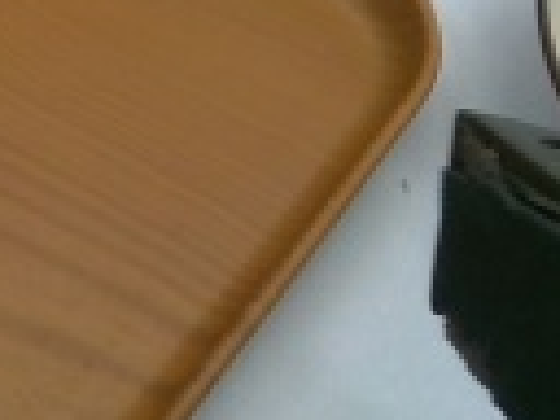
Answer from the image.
Q: In this photo, does the surface at (304, 391) lie less than 30 centimetres from the point the shot was taken from? Format: JSON
A: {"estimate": true}
Q: Taking 15 centimetres as the threshold, is the surface at (212, 94) beyond it from the camera? Format: JSON
A: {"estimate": true}
Q: how far between the surface at (304, 391) and the surface at (264, 295)
I need it in cm. Roughly is fine. Format: JSON
A: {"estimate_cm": 2}
Q: Looking at this photo, is the surface at (129, 229) or the surface at (518, 190) farther from where the picture was taken? Format: JSON
A: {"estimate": "surface at (129, 229)"}
Q: Could you estimate how far the surface at (395, 229) is from the camera, in cm? Roughly is fine. Format: JSON
A: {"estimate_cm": 19}
Q: the surface at (264, 295) vs the surface at (430, 190), which is further away
Format: JSON
A: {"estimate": "surface at (430, 190)"}
